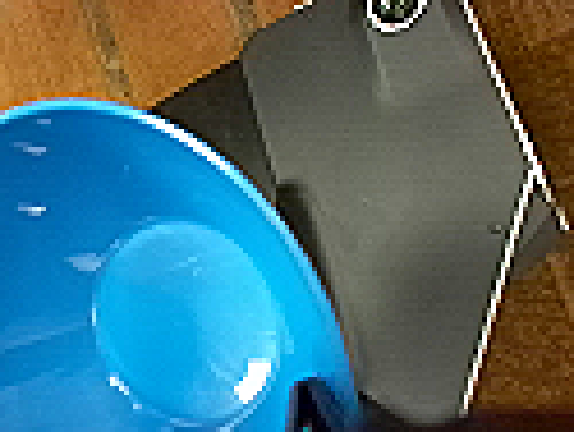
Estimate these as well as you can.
Which of point (548, 296) and the blue bowl near (107, 278) is the camera farther from? -> Point (548, 296)
how far past point (52, 232) is point (309, 62), depth-wise -> 284 mm
Distance of point (208, 406) from the lens? -> 170 mm
How far off is point (328, 181) from whoever took this picture? -> 434 mm
What is the distance between the camera and point (135, 411)? -> 179 mm
The blue bowl near (107, 278) and point (548, 296): distance? -> 651 mm
What depth would a depth sensor at the camera report for point (231, 130)? -> 507 mm
Quick check: how far is point (309, 62) from point (135, 411)? -> 375 mm
